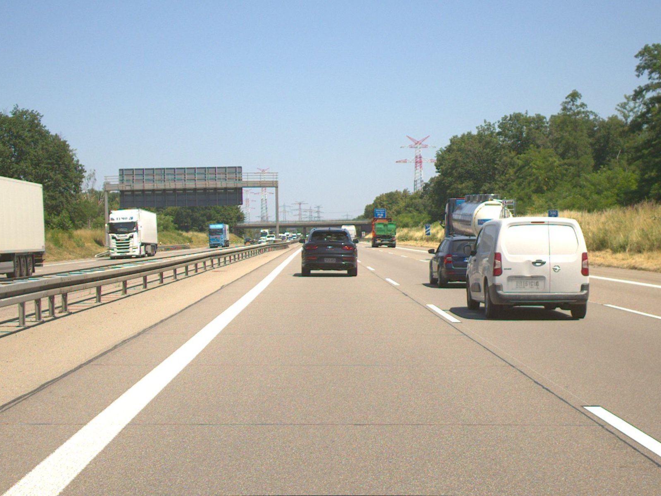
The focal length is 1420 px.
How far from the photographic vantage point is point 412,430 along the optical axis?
10936 mm

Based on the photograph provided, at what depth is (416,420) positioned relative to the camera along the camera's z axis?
11514mm

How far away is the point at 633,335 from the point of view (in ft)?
69.4

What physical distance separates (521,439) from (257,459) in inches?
84.5

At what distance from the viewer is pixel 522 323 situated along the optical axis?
77.9 ft

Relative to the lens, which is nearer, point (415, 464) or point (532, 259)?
point (415, 464)

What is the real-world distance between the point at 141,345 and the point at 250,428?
8068 mm

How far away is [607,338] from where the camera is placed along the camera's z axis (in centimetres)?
2035

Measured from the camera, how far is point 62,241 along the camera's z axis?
6216 centimetres

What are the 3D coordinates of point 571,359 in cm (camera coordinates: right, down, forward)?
(293, 134, 1717)

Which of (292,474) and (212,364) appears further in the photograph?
(212,364)

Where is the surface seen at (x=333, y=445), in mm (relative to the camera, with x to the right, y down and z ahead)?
(23, 1409, 10187)

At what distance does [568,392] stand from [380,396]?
191 cm

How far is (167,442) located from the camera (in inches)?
404

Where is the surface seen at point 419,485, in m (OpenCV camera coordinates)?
(0.54, 1.42, 8.54)

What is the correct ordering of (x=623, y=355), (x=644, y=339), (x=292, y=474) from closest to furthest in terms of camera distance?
(x=292, y=474)
(x=623, y=355)
(x=644, y=339)

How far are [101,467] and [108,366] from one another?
6.67 metres

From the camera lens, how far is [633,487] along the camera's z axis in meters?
8.51

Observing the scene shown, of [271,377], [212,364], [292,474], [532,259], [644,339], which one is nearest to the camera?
[292,474]

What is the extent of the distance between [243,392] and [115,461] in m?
3.92

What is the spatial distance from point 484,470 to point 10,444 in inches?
136

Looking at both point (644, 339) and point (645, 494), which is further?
point (644, 339)

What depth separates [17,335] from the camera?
21.0 m
